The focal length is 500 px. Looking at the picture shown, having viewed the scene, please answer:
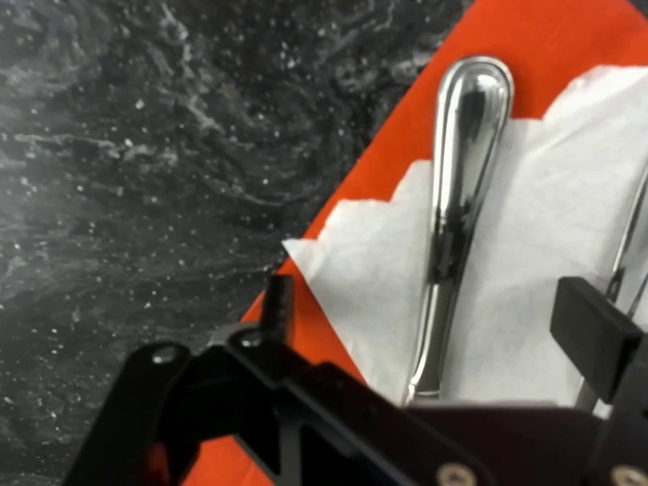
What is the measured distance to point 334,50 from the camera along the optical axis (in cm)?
14.4

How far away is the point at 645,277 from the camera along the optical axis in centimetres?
15.7

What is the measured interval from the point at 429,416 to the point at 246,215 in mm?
90

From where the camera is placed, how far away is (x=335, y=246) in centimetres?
16.0

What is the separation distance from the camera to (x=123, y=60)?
14.6 centimetres

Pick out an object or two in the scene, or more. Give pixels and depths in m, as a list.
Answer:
- knife (464, 181): 0.149 m

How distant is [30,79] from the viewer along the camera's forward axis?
5.86 inches

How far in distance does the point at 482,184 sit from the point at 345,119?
0.05 metres

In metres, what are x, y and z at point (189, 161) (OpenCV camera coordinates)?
(-0.042, -0.025, 0.155)

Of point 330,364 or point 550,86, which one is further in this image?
point 550,86

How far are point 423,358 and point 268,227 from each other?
6.9 cm

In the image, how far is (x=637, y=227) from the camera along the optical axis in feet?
0.50

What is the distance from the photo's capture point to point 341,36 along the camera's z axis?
0.468 feet

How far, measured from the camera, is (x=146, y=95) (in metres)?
0.15

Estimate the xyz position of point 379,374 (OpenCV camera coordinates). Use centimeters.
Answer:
(1.9, 4.7, 17.4)

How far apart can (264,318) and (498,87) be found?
0.09 meters

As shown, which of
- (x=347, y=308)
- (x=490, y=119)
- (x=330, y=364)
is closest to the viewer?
(x=330, y=364)

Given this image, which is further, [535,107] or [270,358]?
[535,107]
